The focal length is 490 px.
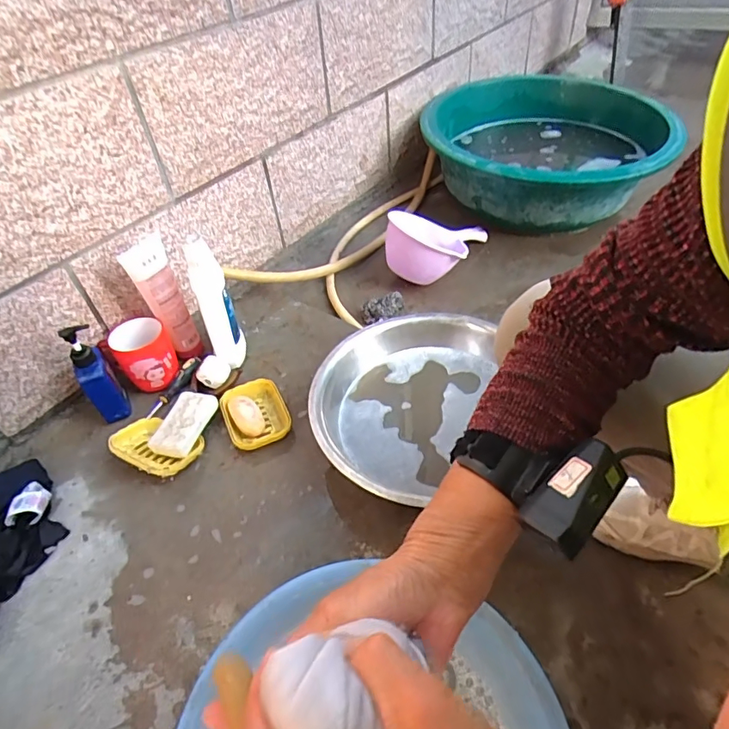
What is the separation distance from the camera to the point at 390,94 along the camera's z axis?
1.144 metres

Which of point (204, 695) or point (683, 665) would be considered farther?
point (683, 665)

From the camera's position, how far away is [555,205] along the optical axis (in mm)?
1055

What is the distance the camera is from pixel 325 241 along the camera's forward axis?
1130 mm

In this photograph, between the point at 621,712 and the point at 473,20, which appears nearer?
the point at 621,712

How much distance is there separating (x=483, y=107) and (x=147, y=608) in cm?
134.6

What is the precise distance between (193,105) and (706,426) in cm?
80.8

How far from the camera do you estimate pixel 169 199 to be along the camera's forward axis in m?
0.806

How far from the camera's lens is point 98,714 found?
50.4cm

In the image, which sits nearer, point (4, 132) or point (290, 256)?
point (4, 132)

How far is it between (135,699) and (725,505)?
57.2cm

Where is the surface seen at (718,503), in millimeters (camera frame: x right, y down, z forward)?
(162, 63, 224)

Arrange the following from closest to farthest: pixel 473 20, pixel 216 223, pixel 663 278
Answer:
1. pixel 663 278
2. pixel 216 223
3. pixel 473 20

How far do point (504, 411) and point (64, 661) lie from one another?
0.566 metres

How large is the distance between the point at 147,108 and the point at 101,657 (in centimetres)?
72.1

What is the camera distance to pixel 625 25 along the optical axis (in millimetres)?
1677

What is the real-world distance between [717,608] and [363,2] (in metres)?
1.127

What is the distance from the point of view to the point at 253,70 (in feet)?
2.705

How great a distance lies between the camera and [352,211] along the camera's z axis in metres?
1.196

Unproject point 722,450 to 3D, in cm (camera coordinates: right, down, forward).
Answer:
(16.8, 4.1, 23.0)

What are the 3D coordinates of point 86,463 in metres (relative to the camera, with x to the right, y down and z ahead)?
(-0.417, 0.149, 0.735)

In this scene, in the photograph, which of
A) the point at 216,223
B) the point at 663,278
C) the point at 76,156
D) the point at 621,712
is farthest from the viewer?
the point at 216,223

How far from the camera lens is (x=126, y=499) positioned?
681 millimetres
